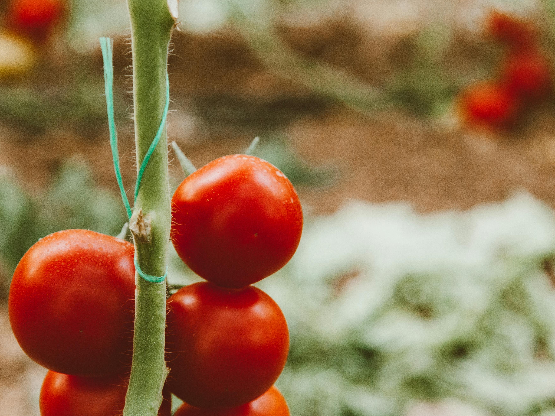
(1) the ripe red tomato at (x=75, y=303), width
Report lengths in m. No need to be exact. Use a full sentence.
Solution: Edge to edge, the ripe red tomato at (x=75, y=303) spans 0.06 m.
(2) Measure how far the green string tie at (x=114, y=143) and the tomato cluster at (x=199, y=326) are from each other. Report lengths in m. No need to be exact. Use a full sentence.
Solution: The vector from the green string tie at (x=114, y=143) to the tomato cluster at (x=199, y=326) has a length of 0.09 m.
